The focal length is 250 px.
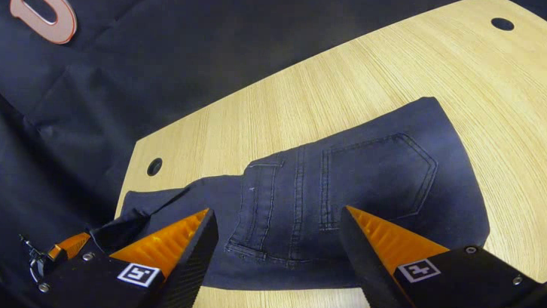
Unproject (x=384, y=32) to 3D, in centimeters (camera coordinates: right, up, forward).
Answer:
(24.0, 28.1, 40.9)

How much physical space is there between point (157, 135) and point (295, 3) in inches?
22.68

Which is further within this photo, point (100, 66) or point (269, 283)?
point (100, 66)

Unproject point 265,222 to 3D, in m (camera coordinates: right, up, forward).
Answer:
(-0.009, -0.090, 0.269)

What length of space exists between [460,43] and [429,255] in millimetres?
428

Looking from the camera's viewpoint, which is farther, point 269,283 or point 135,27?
point 135,27

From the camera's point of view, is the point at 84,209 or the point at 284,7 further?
the point at 84,209

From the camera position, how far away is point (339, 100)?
38.2 cm

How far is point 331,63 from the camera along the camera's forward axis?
1.453ft

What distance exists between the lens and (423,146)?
211mm

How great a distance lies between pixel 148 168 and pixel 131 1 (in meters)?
0.485

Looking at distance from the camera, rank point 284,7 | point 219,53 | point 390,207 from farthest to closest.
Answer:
1. point 219,53
2. point 284,7
3. point 390,207

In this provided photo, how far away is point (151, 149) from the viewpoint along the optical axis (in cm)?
66.5

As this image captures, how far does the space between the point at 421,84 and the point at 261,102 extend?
31.1cm

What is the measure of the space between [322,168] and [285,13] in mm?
334

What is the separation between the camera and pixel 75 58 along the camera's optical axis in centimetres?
44.6

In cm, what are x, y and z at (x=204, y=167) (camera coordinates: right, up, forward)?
(-13.7, -3.5, 46.9)

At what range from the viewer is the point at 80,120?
0.664 meters

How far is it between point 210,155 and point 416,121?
14.88 inches

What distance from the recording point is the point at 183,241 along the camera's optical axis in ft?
0.381

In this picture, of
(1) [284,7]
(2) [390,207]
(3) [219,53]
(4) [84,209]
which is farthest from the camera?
(4) [84,209]

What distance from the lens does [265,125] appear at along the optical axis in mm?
441

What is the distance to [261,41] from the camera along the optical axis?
17.19 inches
